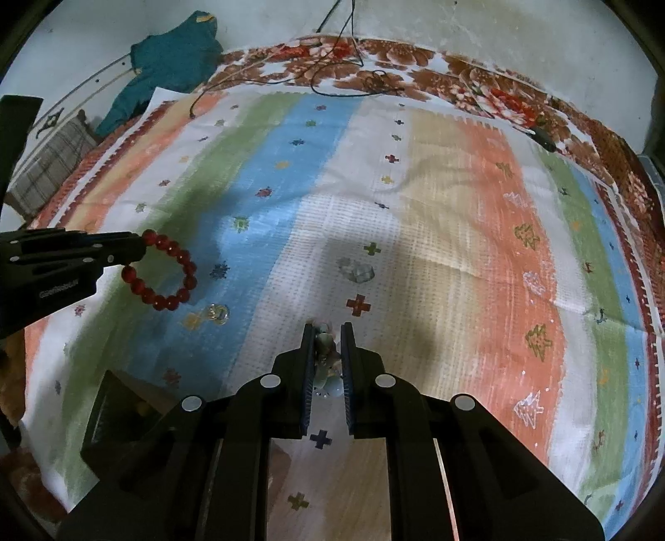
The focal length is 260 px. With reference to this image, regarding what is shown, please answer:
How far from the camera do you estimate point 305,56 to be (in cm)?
56.9

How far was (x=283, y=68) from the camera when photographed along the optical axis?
0.54 metres

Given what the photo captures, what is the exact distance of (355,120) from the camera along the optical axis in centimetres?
37.9

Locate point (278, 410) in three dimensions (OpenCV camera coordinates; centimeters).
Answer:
(-1.6, 4.2, 6.8)

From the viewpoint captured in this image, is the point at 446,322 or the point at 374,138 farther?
the point at 374,138

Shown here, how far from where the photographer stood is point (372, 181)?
29.4 centimetres

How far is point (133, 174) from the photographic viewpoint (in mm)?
343

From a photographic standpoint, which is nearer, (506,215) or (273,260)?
(273,260)

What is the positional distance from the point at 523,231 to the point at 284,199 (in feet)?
0.98

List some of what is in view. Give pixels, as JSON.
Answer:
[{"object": "small ring", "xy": [218, 312]}, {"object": "pale stone bead bracelet", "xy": [324, 347]}, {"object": "wooden box", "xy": [124, 411]}]

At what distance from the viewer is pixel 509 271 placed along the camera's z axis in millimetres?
224

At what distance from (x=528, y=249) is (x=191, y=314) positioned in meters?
0.38

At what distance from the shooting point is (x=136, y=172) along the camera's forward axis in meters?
0.35

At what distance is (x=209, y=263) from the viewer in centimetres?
24.3

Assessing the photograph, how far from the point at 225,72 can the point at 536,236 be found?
897 millimetres

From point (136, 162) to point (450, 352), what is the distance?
59.4cm

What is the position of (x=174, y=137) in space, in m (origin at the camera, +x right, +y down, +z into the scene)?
(-0.323, -0.276, 0.397)
